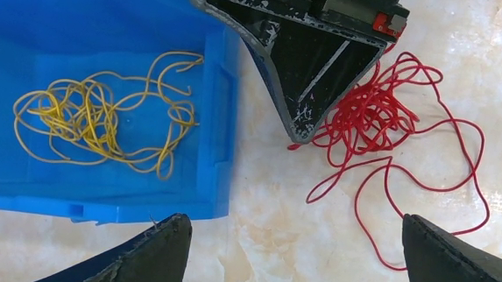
- what sideways move puts the gripper in line with the blue bin at (17, 30)?
- left by 23.0cm
- Where does the yellow coil sit laterally compared with the fingertips?
- left by 19.7cm
- Distance the end effector must still advance to draw level with the blue bin at (17, 30)?
- about 21.0cm
